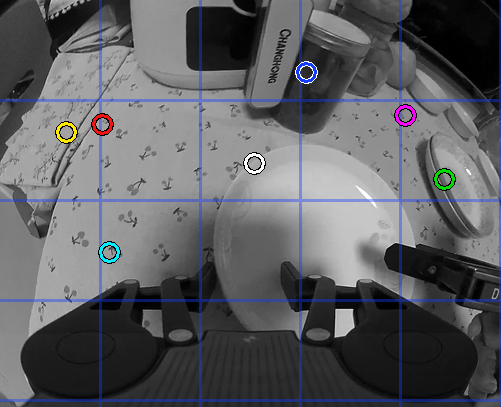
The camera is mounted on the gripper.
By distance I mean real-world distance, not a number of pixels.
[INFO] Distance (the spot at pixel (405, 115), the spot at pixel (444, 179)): 15 cm
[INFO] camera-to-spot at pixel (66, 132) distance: 22 cm
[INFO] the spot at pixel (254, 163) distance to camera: 17 cm
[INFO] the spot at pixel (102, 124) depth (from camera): 20 cm
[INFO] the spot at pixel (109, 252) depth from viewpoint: 15 cm
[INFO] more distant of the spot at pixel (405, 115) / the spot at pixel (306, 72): the spot at pixel (405, 115)
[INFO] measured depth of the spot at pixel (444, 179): 21 cm
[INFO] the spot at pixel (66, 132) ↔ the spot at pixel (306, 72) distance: 29 cm
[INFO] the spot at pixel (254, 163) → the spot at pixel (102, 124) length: 17 cm
